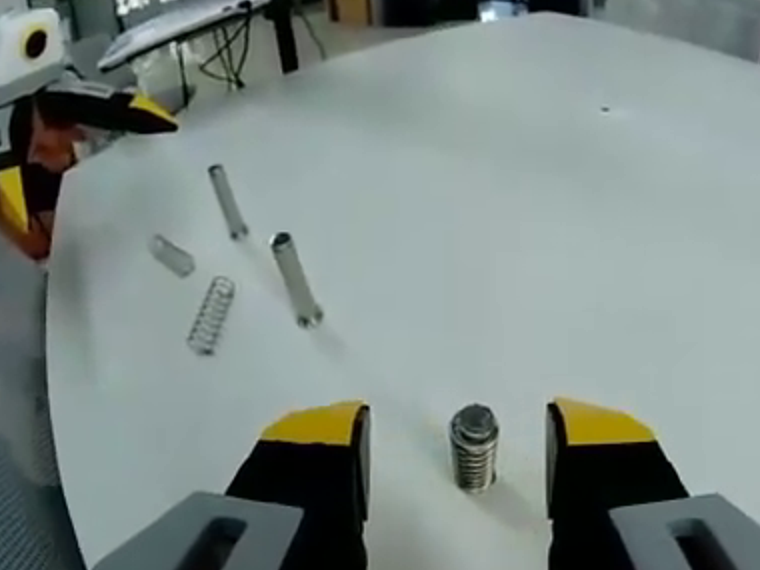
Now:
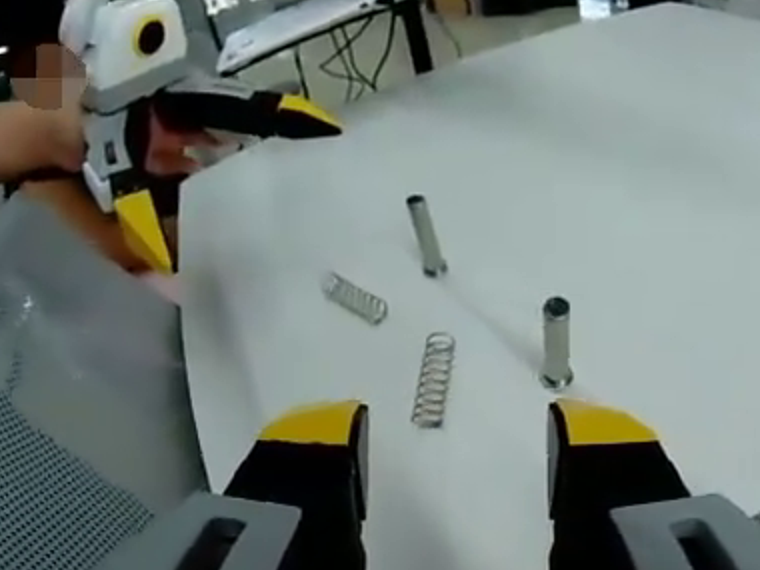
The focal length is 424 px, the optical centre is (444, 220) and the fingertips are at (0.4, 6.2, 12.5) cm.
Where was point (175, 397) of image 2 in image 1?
[35, 354]
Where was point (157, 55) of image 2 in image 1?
[39, 59]
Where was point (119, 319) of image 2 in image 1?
[2, 286]
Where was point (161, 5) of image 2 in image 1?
[45, 16]
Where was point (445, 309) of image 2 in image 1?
[245, 271]
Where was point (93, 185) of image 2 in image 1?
out of view
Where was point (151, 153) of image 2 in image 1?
[33, 144]
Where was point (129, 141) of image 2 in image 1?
[12, 130]
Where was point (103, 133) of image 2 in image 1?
out of view
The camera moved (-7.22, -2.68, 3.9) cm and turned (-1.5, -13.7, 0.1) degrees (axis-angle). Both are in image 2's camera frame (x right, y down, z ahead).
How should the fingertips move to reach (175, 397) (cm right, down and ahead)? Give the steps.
Same point in image 1: (35, 354)
Lens distortion: too large to triangulate
Depth ≈ 22.8 cm
Right of the camera ≈ -18.4 cm
Down from the camera ≈ 12.0 cm
From the fingertips = (right, down, depth) - fingertips = (-18.4, 12.0, 22.8) - (0.4, 6.2, 12.5) = (-18.8, 5.8, 10.3) cm
Between the fingers? no
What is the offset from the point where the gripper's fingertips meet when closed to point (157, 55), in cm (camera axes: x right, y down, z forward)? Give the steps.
Same point in image 1: (39, 59)
Lens distortion: too large to triangulate
Depth ≈ 19.1 cm
Right of the camera ≈ -16.7 cm
Down from the camera ≈ -9.6 cm
From the fingertips = (right, down, depth) - fingertips = (-16.7, -9.6, 19.1) - (0.4, 6.2, 12.5) = (-17.1, -15.8, 6.6) cm
Between the fingers? no
